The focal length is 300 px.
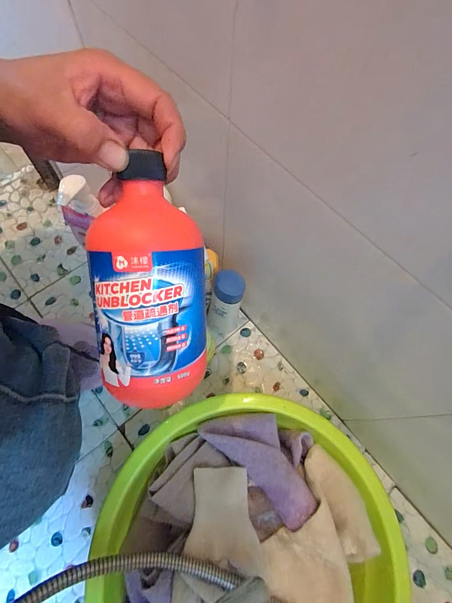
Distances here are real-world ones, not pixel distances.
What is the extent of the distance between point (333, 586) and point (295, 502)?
0.094 m

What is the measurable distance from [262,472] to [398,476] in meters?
0.288

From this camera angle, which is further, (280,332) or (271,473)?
(280,332)

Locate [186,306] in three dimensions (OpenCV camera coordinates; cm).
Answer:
(-2.4, 0.3, 18.2)

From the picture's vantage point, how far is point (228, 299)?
1.404 ft

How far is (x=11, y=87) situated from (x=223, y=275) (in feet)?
0.943

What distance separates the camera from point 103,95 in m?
0.178

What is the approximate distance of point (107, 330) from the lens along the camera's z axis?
0.178 metres

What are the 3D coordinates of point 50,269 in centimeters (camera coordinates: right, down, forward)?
(-34.4, -6.3, 59.4)

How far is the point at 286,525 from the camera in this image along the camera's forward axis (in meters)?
0.355

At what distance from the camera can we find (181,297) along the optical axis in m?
0.178

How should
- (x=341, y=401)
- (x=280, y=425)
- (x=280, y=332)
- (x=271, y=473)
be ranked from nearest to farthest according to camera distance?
(x=271, y=473)
(x=280, y=425)
(x=341, y=401)
(x=280, y=332)

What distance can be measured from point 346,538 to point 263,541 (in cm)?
9.5

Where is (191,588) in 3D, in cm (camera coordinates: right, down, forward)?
(-3.6, 30.2, 31.9)

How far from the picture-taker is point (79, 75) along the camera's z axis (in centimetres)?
16.7

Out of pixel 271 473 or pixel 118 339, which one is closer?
pixel 118 339

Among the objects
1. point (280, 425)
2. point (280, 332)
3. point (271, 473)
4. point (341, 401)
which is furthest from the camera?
point (280, 332)

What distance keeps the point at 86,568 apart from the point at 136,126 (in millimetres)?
400

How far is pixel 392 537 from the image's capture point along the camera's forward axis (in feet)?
1.210

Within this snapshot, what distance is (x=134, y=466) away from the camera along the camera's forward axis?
0.371 metres

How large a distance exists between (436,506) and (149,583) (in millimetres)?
446

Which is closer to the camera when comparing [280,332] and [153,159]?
[153,159]

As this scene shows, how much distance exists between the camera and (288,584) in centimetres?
32.7
